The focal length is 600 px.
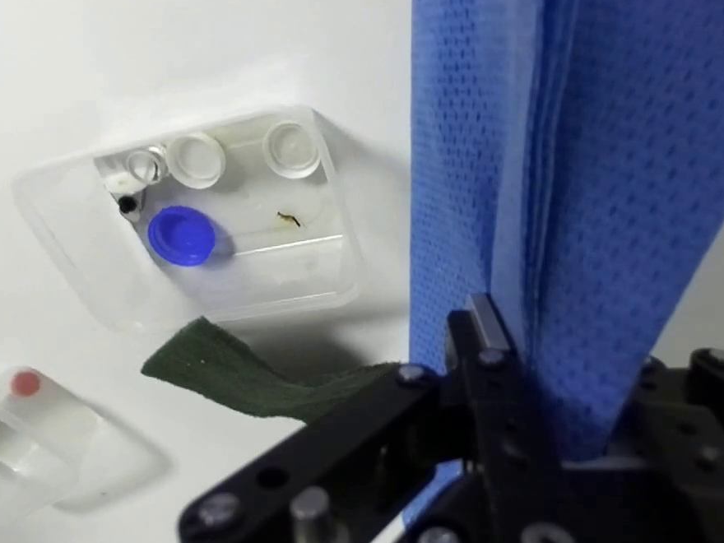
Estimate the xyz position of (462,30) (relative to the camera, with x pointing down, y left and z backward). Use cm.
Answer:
(-6.0, -2.5, -14.9)

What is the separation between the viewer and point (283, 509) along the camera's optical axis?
3.52 inches

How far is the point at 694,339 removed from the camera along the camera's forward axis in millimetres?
399

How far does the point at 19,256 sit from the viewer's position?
1.380 ft

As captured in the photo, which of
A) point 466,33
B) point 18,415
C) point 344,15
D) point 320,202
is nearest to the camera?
point 466,33

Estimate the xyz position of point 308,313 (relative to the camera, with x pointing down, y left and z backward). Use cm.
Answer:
(2.9, 3.7, -41.9)

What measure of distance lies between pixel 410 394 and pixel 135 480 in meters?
0.530

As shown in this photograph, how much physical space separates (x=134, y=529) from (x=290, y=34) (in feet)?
1.736

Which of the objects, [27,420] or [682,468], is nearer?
[682,468]

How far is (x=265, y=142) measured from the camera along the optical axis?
33.1 cm

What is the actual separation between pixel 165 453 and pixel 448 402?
47.9 centimetres

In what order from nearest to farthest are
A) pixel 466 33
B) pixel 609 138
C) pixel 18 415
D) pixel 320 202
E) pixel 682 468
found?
pixel 682 468 < pixel 609 138 < pixel 466 33 < pixel 320 202 < pixel 18 415

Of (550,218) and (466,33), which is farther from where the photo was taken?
(466,33)

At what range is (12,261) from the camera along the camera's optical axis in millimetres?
424

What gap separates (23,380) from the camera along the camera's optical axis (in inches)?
19.19

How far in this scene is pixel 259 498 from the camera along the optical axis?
3.59 inches

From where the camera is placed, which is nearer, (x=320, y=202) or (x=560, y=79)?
(x=560, y=79)

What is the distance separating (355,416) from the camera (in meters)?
0.111

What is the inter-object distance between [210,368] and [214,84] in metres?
0.170

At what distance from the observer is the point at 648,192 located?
104 millimetres

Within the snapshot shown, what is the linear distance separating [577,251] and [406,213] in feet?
0.821

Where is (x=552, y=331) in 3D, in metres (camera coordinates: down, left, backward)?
(0.012, -0.038, -0.119)

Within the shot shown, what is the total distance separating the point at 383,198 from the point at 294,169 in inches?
2.16
